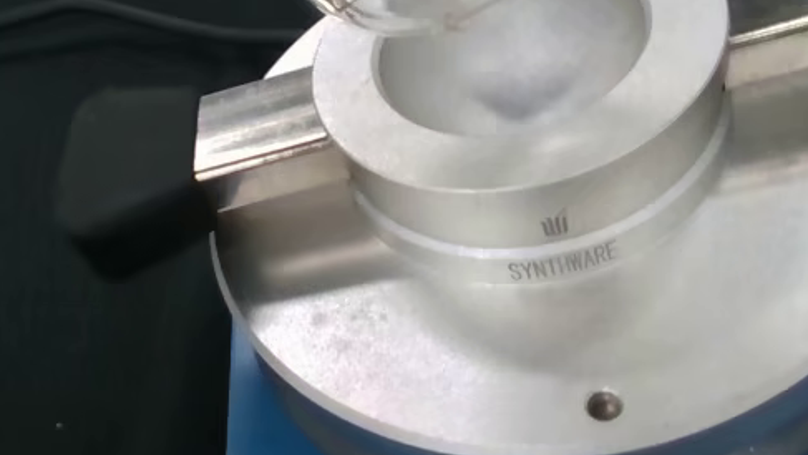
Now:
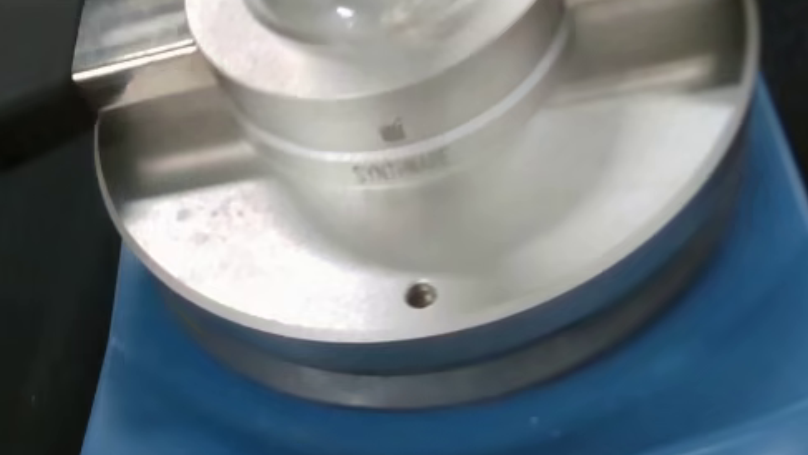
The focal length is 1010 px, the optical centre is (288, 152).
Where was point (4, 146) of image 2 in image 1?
[123, 252]
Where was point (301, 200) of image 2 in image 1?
[448, 301]
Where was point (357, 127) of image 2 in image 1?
[517, 220]
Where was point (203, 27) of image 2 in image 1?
[336, 120]
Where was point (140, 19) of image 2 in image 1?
[262, 114]
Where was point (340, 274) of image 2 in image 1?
[505, 383]
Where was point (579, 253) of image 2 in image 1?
[778, 354]
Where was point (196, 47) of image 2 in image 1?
[330, 141]
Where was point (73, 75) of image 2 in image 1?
[197, 174]
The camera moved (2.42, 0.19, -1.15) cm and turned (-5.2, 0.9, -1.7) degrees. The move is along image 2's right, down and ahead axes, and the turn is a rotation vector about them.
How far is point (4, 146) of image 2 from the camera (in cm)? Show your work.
In image 1: (123, 252)
Lens distortion: small
Without the rotation = (123, 252) rotated by (5.2, -0.9, 1.7) degrees = (106, 155)
Parallax in x = 106 - 4 = 102 px
Pixels from centre = 106 - 288 = -182 px
Depth = (focal length * move right - pixels from centre * move ahead) / parallax = (1010 * 2.42 - (-182) * (-1.15)) / 102 = (2444.2 - 209.3) / 102 = 2234.9 / 102 = 21.9 cm
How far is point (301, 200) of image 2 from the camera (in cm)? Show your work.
In image 1: (448, 301)
Lens distortion: small
Without the rotation = (448, 301) rotated by (5.2, -0.9, 1.7) degrees = (427, 212)
Parallax in x = 427 - 301 = 126 px
Pixels from centre = 427 - 288 = 139 px
Depth = (focal length * move right - pixels from centre * move ahead) / parallax = (1010 * 2.42 - 139 * (-1.15)) / 126 = (2444.2 - (-159.85)) / 126 = 2604.05 / 126 = 20.7 cm
